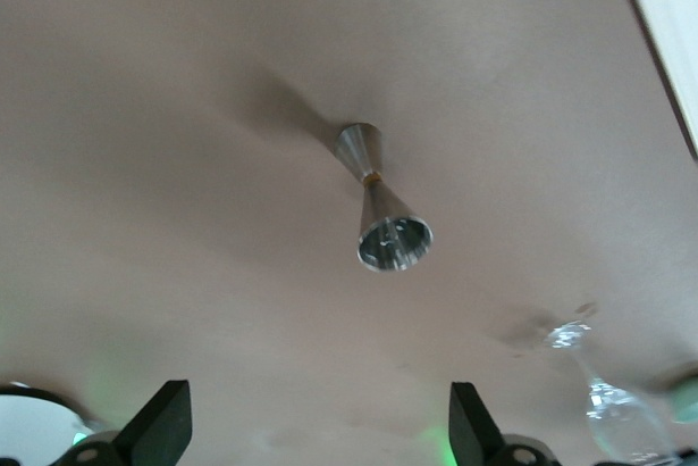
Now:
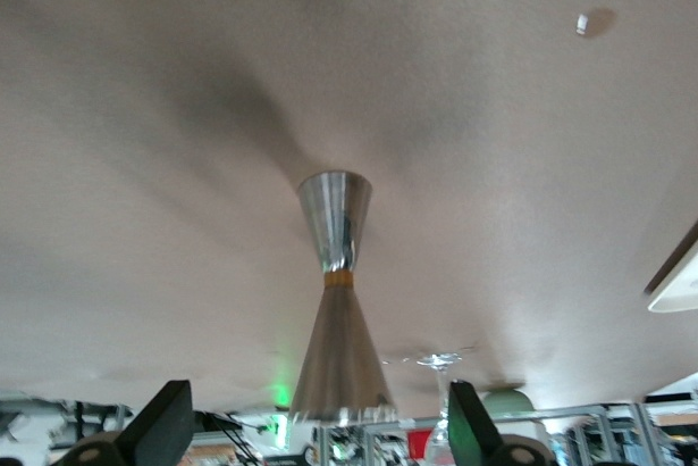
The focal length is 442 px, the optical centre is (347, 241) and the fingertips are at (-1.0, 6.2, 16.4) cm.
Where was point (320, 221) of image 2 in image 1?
[349, 157]
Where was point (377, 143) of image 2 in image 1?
[363, 93]
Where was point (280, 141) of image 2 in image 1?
[308, 115]
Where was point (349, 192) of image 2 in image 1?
[363, 136]
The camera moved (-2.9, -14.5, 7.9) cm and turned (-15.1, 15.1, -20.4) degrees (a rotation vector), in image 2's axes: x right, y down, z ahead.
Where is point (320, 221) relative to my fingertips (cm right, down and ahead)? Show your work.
Same point in image 1: (349, 157)
Lens distortion: small
Corrected for the turn = (349, 157) rotated by (15.1, -15.1, 20.4) degrees = (282, 10)
Disparity in y = 10 − 221 = -211 px
Pixels from centre = 10 − 241 = -231 px
Depth = (focal length × move down − pixels from centre × move ahead) / disparity = (442 × (-14.5) − (-231) × 7.9) / (-211) = (-6409 − (-1824.9)) / (-211) = -4584.1 / (-211) = 21.7 cm
Right of the camera = (x − centre x) × depth / focal length = (320 − 347) × 21.7 / 442 = -1.3 cm
Down from the camera = (y − centre y) × depth / focal length = (221 − 241) × 21.7 / 442 = -1.0 cm
Offset = (right, down, depth) − fingertips = (-1.3, -1.0, 21.7) − (-1.0, 6.2, 16.4) = (-0.3, -7.2, 5.3) cm
Would closing now pinch that exact spot? no
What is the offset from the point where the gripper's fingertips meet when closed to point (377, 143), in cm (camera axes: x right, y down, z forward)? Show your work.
Same point in image 1: (363, 93)
Lens distortion: small
Corrected for the turn = (363, 93) rotated by (15.1, -15.1, 20.4) degrees = (323, -57)
Disparity in y = -57 − 143 = -200 px
Pixels from centre = -57 − 241 = -298 px
Depth = (focal length × move down − pixels from centre × move ahead) / disparity = (442 × (-14.5) − (-298) × 7.9) / (-200) = (-6409 − (-2354.2)) / (-200) = -4054.8 / (-200) = 20.3 cm
Right of the camera = (x − centre x) × depth / focal length = (377 − 347) × 20.3 / 442 = 1.4 cm
Down from the camera = (y − centre y) × depth / focal length = (143 − 241) × 20.3 / 442 = -4.5 cm
Offset = (right, down, depth) − fingertips = (1.4, -4.5, 20.3) − (-1.0, 6.2, 16.4) = (2.4, -10.7, 3.9) cm
Would closing now pinch that exact spot? no
